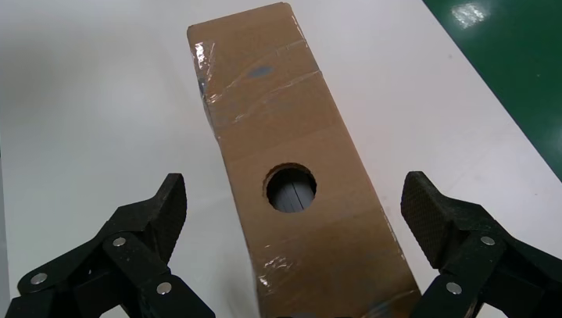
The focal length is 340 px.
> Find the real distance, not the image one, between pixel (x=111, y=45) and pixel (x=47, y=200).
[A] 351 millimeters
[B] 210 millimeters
B
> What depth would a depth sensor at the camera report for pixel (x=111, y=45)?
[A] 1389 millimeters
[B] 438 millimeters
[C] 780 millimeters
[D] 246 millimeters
B
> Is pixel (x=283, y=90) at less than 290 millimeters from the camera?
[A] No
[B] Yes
B
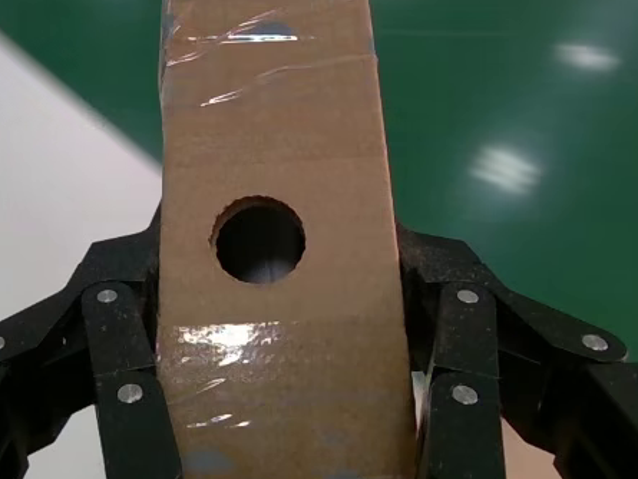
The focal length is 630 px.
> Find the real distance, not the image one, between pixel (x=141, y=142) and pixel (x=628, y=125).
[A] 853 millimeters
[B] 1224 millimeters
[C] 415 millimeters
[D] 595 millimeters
D
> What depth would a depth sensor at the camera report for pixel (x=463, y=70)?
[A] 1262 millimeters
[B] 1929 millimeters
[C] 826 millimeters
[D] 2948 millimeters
C
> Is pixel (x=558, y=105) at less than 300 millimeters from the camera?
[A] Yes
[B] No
B
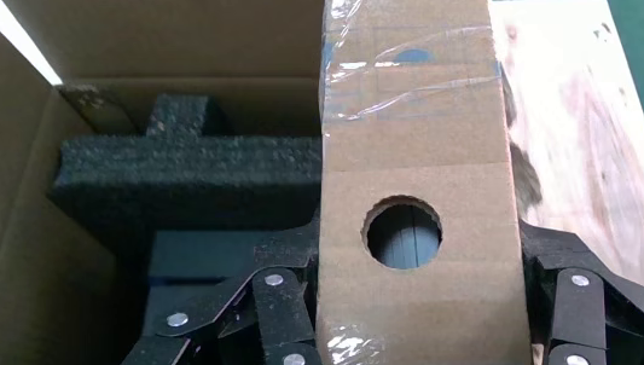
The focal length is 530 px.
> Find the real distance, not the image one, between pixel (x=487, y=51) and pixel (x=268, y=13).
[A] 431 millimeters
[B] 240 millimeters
B
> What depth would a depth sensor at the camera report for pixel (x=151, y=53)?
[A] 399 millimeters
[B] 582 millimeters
A
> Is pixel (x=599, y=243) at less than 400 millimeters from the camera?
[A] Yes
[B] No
B
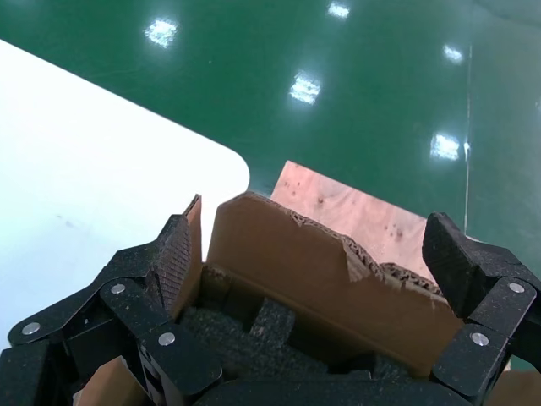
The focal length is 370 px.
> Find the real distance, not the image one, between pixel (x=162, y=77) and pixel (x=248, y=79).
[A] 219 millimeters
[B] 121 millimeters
B
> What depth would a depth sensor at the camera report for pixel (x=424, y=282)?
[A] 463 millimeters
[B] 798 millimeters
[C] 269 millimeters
C
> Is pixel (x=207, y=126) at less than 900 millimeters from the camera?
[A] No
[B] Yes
B
